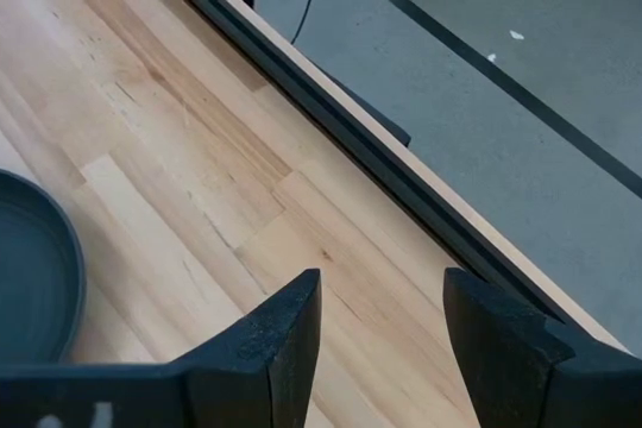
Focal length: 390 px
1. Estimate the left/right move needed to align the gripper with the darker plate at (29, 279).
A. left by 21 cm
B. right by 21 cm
A
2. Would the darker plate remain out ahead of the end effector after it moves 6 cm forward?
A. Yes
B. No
A
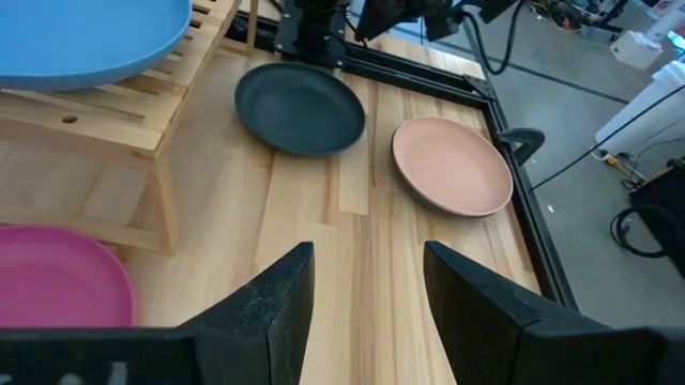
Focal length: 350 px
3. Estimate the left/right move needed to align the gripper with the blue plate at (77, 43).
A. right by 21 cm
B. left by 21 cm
B
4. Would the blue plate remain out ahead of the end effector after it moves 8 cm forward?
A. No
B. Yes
B
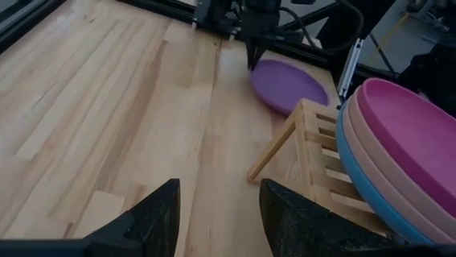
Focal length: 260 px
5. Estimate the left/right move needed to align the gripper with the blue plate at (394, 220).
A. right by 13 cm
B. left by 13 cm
A
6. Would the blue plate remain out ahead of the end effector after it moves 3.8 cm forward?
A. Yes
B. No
A
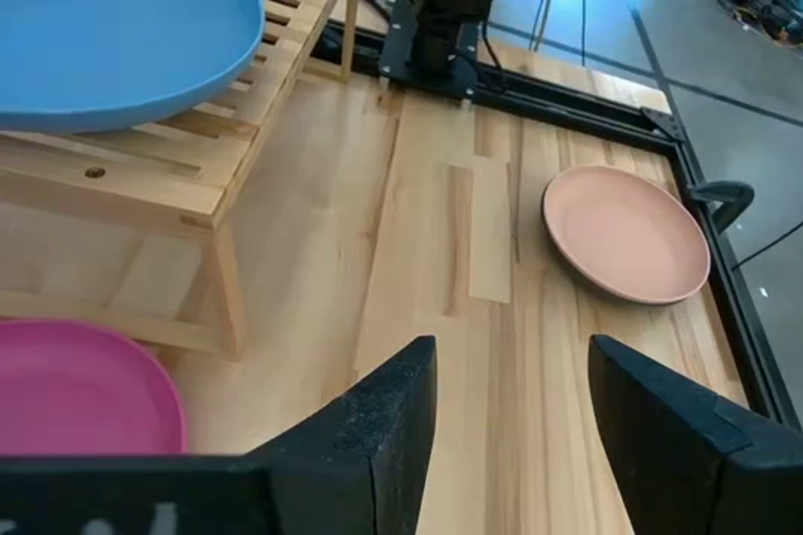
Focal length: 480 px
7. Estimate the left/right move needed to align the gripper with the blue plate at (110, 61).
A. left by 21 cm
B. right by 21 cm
A
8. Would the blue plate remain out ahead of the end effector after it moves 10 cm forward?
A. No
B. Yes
B
